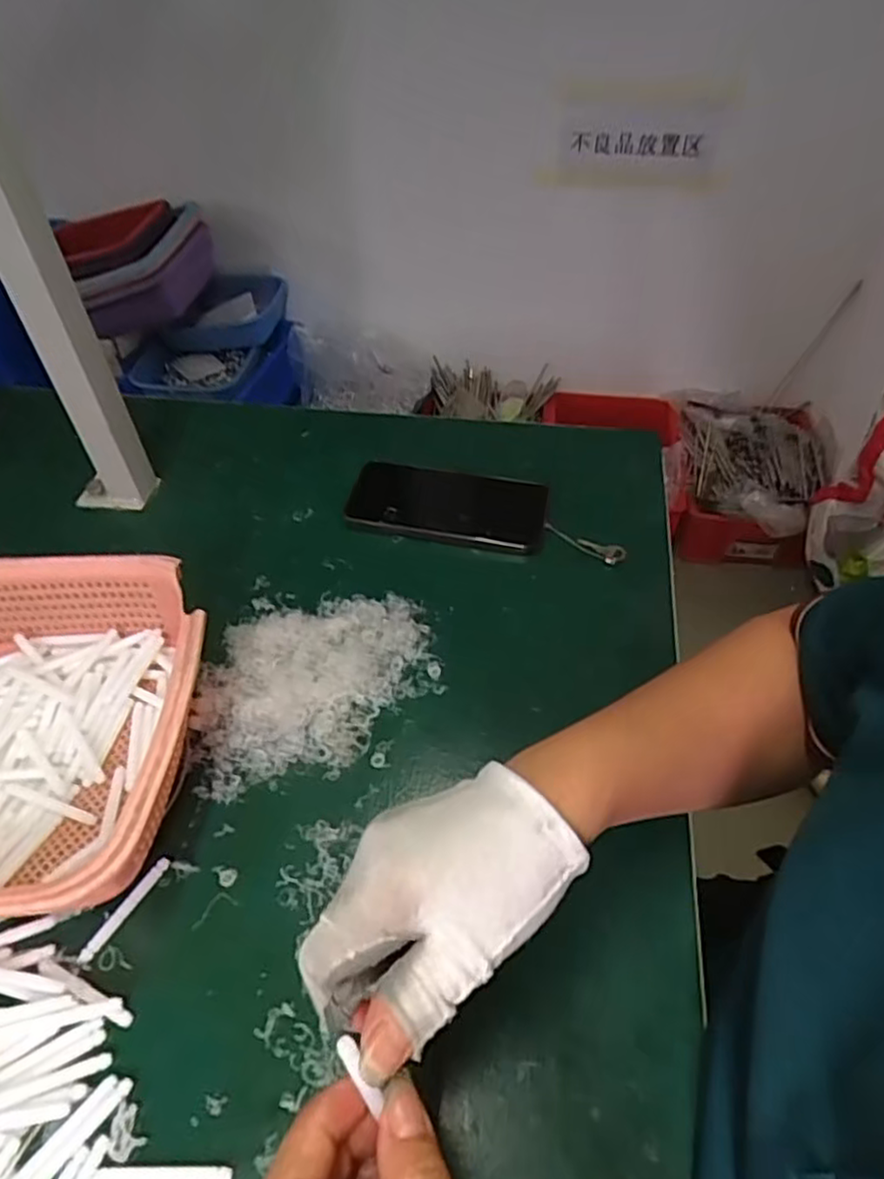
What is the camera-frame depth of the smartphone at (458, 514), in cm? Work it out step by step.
Edge pixels: (351, 489), (545, 523)
True size across the line of sight ≈ 16.2 cm
Size in the image = √((545 − 351)² + (523 − 489)²) = 197 px
Focal length ≈ 690 px
Depth = focal length × true size ÷ size in the image = 690 × 16.2 ÷ 197 = 56.7 cm
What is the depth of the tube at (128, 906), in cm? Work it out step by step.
Edge pixels: (167, 858), (78, 965)
True size across the line of sight ≈ 7.5 cm
Size in the image = √((167 − 78)² + (965 − 858)²) = 139 px
Depth = focal length × true size ÷ size in the image = 690 × 7.5 ÷ 139 = 37.2 cm
